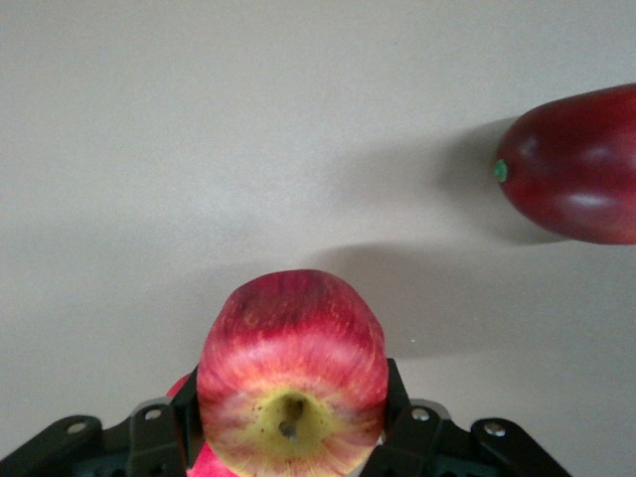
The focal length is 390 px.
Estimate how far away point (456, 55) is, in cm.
18.9
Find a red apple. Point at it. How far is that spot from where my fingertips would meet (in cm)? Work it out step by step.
Where the fingertips would meet: pixel (297, 388), depth ≈ 16.4 cm
Red apple: pixel (292, 377), depth ≈ 11.5 cm
Forward = object depth - fingertip depth = 11.5 - 16.4 = -4.9 cm
Right of the fingertips ≈ 0.2 cm
Down from the fingertips ≈ -2.2 cm
Distance = sqrt(forward^2 + right^2 + down^2) = sqrt((-4.9)^2 + 0.2^2 + (-2.2)^2) = 5.4 cm
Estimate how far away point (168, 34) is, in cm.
21.4
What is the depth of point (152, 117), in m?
0.224
